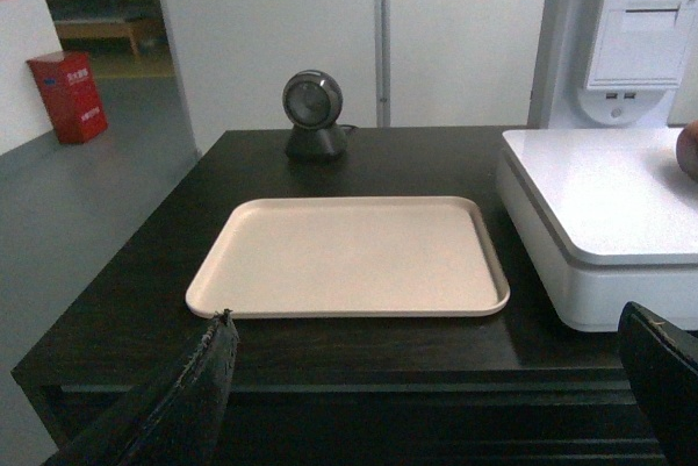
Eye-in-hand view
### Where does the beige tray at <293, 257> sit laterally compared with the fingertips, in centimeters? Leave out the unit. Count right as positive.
-10.3

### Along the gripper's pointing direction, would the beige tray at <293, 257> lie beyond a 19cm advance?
yes

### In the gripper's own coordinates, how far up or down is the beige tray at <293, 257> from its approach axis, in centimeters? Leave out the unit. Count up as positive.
-21.4

